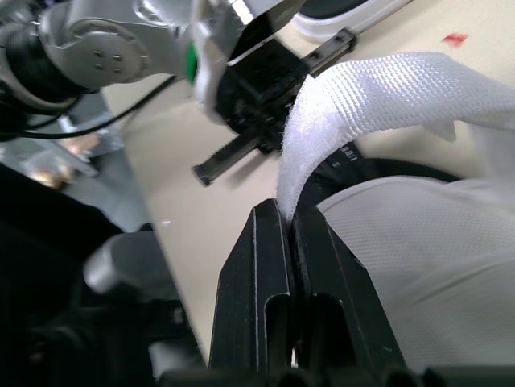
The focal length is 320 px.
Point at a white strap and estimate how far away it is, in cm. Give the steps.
Pixel: (361, 89)
Edge pixels: (281, 154), (484, 75)
Span in pixels = √((484 − 281)² + (154 − 75)²) = 218 px
True span ≈ 5.5 cm
Depth = focal length × true span / span in pixels = 320 × 5.5 / 218 = 8.1 cm
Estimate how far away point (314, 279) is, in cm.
6.3
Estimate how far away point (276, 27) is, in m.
0.16
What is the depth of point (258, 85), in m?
0.17
